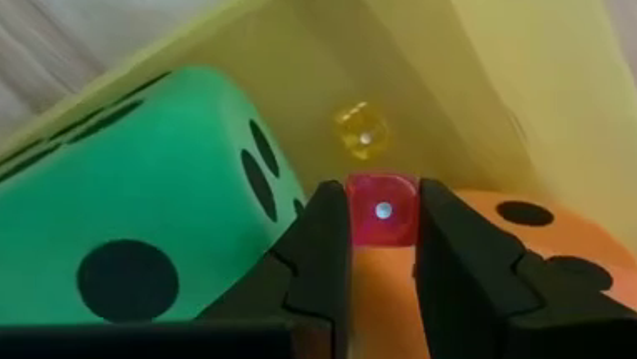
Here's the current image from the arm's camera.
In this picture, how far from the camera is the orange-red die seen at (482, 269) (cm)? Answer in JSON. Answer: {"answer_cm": 7.2}
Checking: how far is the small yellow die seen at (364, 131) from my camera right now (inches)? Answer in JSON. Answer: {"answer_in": 7.0}
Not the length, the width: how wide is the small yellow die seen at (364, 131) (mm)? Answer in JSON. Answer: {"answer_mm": 16}
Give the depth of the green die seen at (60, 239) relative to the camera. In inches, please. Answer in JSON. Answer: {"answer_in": 3.9}
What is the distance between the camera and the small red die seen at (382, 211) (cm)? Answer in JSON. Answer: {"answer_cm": 10.5}
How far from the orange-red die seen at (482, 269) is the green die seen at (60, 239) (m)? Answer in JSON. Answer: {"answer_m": 0.075}
